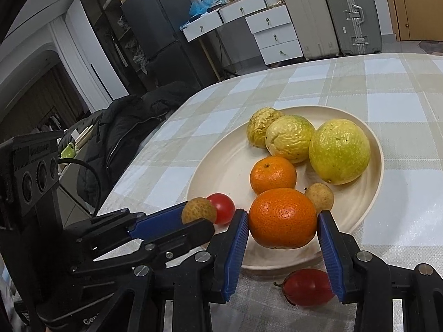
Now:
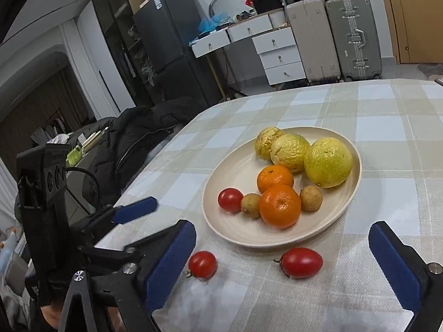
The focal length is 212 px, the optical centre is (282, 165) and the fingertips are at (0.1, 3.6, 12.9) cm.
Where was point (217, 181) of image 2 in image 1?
[204, 176]
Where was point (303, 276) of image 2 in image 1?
[312, 304]
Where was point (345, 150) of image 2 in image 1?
[362, 136]
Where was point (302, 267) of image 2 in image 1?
[310, 293]
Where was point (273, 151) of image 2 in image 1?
[269, 138]
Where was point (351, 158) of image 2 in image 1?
[369, 145]
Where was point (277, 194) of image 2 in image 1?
[277, 197]
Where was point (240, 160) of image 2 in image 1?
[231, 149]
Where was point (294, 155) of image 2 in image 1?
[296, 142]
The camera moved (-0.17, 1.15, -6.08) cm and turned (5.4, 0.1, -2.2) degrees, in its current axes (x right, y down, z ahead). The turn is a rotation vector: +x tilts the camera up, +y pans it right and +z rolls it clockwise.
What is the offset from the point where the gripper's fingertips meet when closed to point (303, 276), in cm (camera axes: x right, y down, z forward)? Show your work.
In image 1: (312, 304)
Lens distortion: too large to triangulate
Depth ≈ 18.3 cm
Right of the camera ≈ 2.1 cm
Down from the camera ≈ 10.6 cm
Offset = (right, down, depth) - fingertips = (2.1, 10.6, 18.3) - (0.1, 3.6, 12.9) = (2.0, 7.0, 5.4) cm
Between the fingers? no
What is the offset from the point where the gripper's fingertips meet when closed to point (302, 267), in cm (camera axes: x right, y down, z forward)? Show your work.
In image 1: (310, 293)
Lens distortion: too large to triangulate
Depth ≈ 18.1 cm
Right of the camera ≈ 1.9 cm
Down from the camera ≈ 9.5 cm
Offset = (right, down, depth) - fingertips = (1.9, 9.5, 18.1) - (0.1, 3.6, 12.9) = (1.8, 5.9, 5.2) cm
Between the fingers? no
